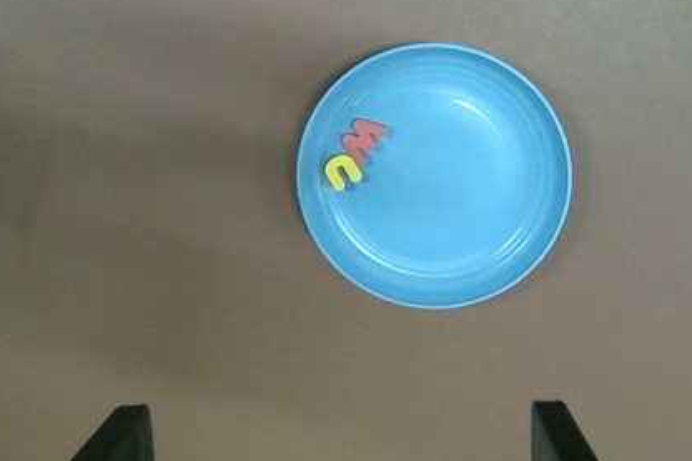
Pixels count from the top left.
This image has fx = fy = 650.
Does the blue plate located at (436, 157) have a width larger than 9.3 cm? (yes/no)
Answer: yes
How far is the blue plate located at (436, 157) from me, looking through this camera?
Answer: Depth: 18.8 in.
